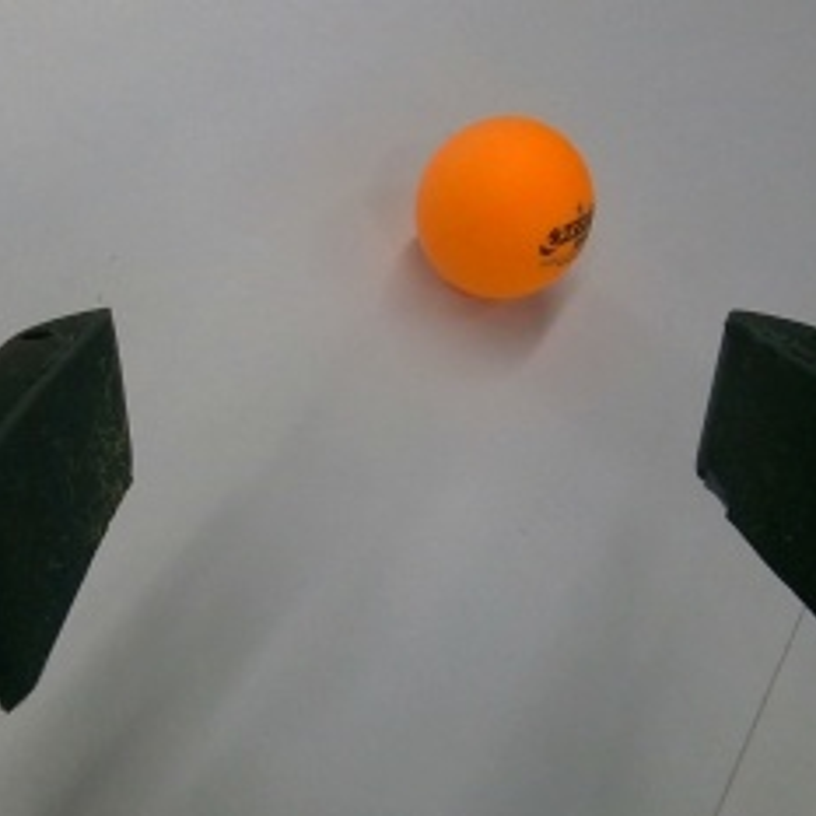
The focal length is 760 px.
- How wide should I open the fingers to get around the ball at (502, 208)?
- 0.04 m.
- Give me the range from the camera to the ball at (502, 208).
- 0.16 m.
